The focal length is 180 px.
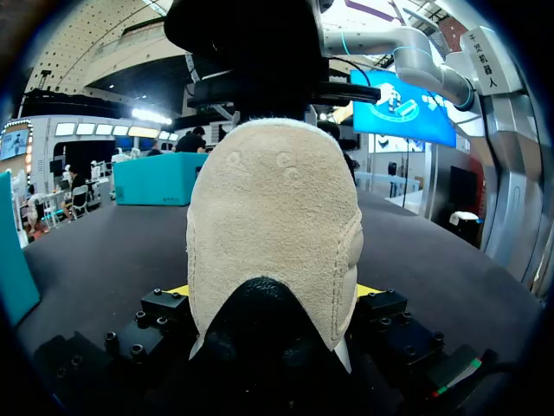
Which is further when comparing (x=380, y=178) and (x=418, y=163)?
(x=418, y=163)

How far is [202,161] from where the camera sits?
53.2 cm

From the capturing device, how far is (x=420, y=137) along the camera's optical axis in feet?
3.636

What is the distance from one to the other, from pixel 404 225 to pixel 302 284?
14.94 inches

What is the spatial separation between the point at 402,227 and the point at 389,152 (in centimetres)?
411.5

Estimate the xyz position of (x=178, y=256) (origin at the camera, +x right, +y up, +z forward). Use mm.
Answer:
(-120, -55, 200)

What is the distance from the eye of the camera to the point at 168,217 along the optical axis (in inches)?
13.44

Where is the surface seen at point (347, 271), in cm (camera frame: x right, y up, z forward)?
(2.5, -2.0, 5.7)

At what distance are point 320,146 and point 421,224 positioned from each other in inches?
16.81

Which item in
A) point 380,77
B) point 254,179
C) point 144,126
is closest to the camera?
point 254,179

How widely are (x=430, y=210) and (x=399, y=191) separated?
4.581 ft

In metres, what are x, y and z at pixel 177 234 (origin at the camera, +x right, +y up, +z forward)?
(-0.157, -0.036, 0.266)

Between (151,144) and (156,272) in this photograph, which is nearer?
(156,272)

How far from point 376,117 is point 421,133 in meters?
0.449

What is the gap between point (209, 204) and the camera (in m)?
0.060

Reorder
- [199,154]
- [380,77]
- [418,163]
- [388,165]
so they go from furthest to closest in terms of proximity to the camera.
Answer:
1. [388,165]
2. [418,163]
3. [380,77]
4. [199,154]

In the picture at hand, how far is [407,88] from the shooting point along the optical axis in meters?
1.031

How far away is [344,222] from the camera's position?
5.7 centimetres

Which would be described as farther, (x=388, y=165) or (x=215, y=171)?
(x=388, y=165)

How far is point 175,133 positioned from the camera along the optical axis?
546.8 centimetres

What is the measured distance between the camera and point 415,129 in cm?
111.3

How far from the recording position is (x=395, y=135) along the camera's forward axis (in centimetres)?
123.1

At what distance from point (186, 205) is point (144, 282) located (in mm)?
334
